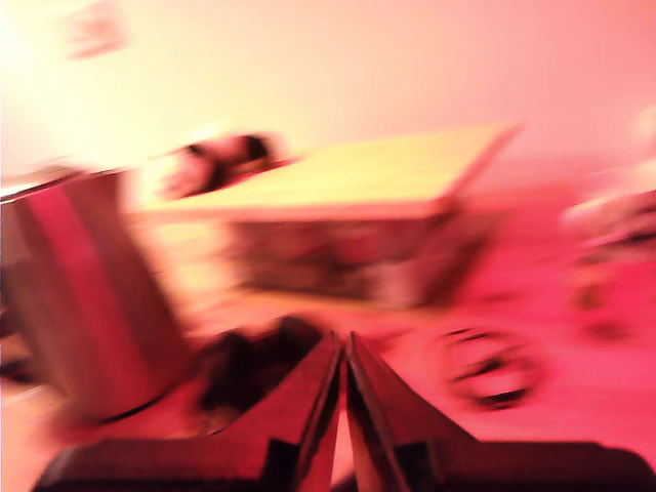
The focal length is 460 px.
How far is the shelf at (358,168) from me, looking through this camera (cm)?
Around 57.4 centimetres.
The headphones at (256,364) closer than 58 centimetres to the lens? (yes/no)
Yes.
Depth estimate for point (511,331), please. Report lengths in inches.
Around 17.4 inches.
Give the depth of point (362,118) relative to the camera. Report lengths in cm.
Around 84.5 centimetres.
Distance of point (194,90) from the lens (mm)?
Around 929 millimetres.
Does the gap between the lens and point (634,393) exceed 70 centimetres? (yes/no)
No.
